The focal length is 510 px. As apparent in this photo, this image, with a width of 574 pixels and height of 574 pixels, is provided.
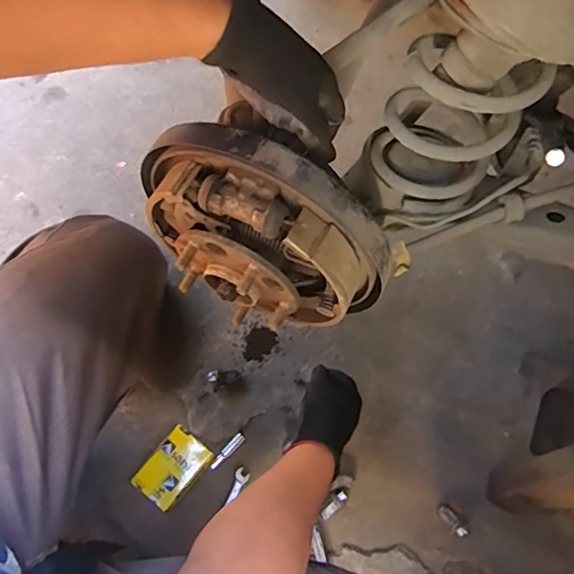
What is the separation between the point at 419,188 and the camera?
56.9 centimetres

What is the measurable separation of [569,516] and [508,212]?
0.541m

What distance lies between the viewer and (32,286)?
523mm

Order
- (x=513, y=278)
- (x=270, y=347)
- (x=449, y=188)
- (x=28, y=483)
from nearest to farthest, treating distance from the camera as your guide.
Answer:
(x=28, y=483), (x=449, y=188), (x=270, y=347), (x=513, y=278)

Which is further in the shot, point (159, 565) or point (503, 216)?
point (503, 216)

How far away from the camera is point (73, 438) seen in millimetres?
493

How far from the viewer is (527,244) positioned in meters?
0.568

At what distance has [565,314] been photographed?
3.049ft

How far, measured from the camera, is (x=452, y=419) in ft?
2.792

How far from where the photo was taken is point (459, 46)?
17.43 inches

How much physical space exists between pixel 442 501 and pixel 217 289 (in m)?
0.524

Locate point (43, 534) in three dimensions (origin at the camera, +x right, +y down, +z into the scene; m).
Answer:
(-0.211, 0.214, 0.446)

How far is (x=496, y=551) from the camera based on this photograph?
769 millimetres

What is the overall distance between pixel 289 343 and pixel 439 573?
1.336 feet

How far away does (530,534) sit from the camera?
78.3 centimetres

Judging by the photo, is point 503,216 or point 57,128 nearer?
point 503,216

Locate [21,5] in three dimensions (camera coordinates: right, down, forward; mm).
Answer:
(-148, -157, 287)

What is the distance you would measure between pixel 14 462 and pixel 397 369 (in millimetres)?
593

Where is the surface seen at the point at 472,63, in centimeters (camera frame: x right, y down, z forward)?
(15.9, -19.2, 44.2)

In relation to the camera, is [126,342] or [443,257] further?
[443,257]

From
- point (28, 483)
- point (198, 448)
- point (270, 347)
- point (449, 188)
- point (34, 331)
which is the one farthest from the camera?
point (270, 347)

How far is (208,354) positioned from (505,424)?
1.668 ft

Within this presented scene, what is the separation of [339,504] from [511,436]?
31.2 centimetres
